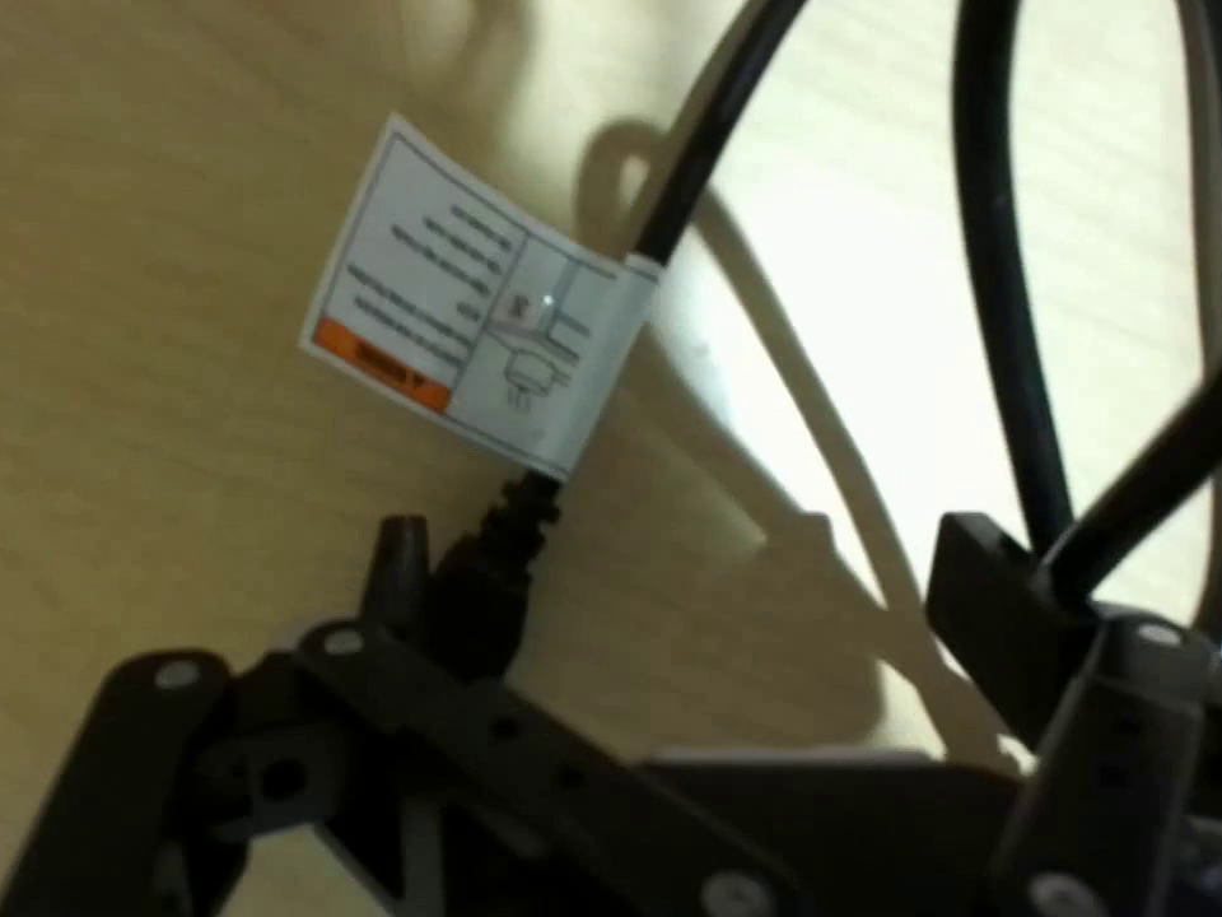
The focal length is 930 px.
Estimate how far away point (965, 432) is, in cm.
19.5
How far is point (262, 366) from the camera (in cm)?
18.7
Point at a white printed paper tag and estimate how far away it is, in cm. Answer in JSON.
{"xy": [476, 316], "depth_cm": 18.7}
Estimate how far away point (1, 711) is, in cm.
18.4
